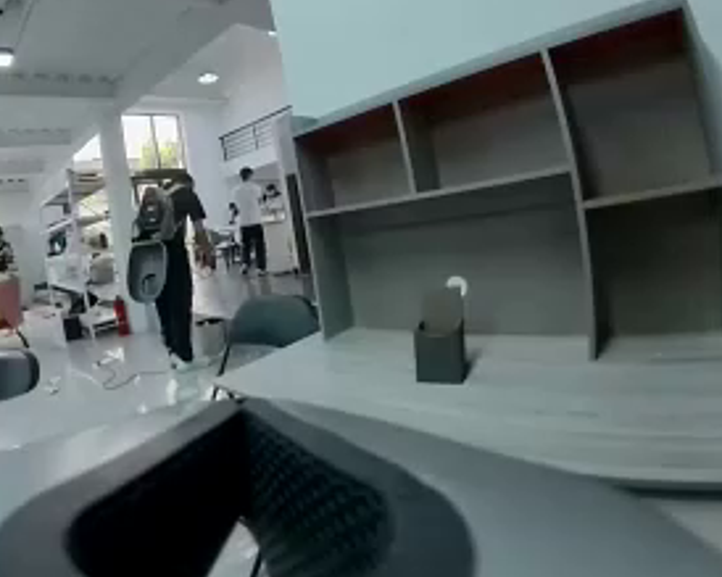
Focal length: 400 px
Prompt: Is the camera more than 1 metre away from pixel (465, 375)?
Response: No

Prompt: Out of the box near (444, 341) and pixel (14, 17), which is closer in?
Response: The box near (444, 341)

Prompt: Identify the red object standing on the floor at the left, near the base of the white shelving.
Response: A fire extinguisher

Prompt: How far from pixel (465, 375) is pixel (14, 17) (m)?
Response: 3.346 metres

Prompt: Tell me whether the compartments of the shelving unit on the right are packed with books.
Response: No, they're not.

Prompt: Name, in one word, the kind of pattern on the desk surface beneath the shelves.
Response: Woodgrain

